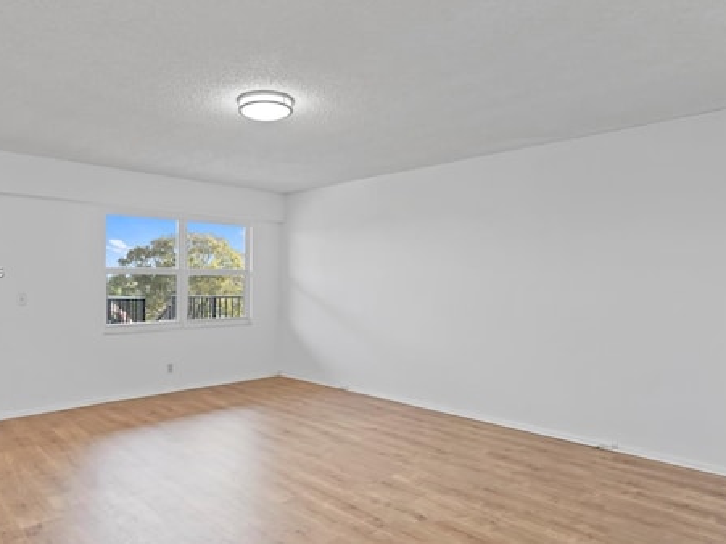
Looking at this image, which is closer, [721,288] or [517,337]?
[721,288]

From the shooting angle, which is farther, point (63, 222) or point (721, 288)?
point (63, 222)

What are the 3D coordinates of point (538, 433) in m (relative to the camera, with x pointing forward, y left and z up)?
(4.59, -1.49, -1.39)

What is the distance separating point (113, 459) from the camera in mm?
3529

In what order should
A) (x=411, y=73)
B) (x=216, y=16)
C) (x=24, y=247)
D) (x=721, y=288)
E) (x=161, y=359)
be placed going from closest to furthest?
(x=216, y=16) → (x=411, y=73) → (x=721, y=288) → (x=24, y=247) → (x=161, y=359)

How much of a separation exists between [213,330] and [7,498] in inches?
138

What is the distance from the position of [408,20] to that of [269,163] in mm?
2998

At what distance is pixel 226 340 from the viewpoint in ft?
21.0

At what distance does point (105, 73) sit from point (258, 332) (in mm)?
4460

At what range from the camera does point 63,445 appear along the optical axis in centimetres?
380

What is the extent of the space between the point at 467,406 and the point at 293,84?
11.4 ft

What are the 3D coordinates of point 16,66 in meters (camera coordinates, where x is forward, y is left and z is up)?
(2.65, 1.90, 1.13)

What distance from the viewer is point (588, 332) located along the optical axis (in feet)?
14.4

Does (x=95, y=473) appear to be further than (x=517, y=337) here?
No

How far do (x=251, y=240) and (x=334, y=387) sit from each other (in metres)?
2.21

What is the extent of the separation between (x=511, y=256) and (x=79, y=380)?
175 inches

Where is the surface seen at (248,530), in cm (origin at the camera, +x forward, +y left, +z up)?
(261, 60, -134)

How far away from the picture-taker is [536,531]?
2752 mm

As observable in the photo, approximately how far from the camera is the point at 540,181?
469 cm

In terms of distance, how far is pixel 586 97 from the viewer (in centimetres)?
348

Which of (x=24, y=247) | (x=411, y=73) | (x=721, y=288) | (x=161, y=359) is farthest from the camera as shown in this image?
(x=161, y=359)

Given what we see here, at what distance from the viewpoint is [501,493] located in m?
3.24

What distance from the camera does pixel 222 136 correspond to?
161 inches
